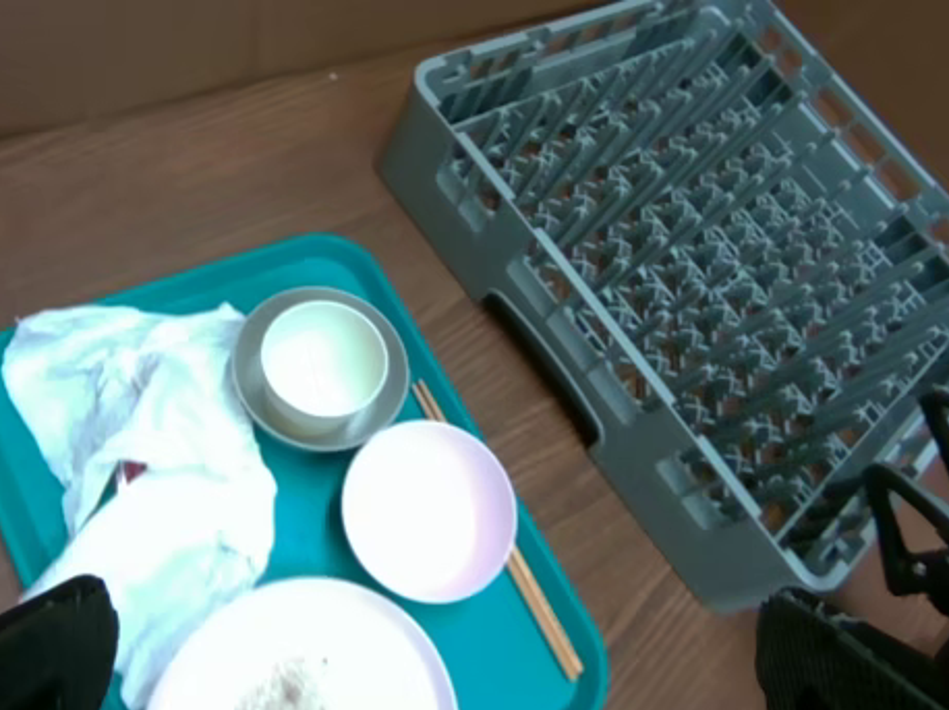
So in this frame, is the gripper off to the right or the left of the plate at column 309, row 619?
right

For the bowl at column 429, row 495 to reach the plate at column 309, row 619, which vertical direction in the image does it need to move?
down

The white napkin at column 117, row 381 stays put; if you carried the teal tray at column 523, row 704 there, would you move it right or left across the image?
left

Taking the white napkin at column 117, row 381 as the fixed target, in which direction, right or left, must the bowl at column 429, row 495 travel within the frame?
left

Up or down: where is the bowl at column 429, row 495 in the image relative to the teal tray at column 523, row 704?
up

